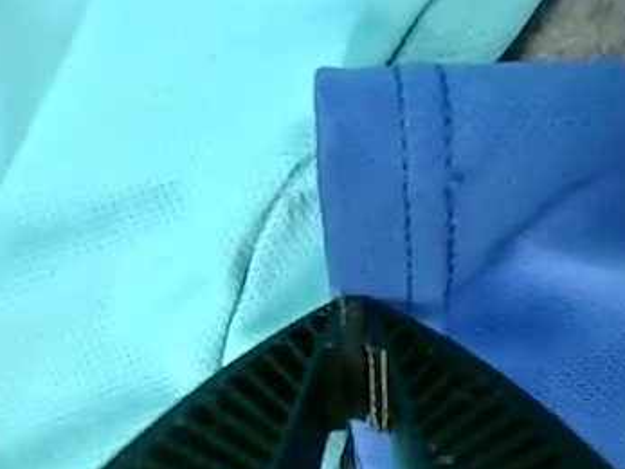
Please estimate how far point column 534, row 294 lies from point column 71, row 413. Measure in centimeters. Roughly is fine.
About 8 cm

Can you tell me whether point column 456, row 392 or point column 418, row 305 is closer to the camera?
Point column 456, row 392

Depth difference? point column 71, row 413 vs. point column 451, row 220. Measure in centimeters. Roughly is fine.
About 4 cm

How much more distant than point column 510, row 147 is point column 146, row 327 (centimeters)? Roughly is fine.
About 4 cm

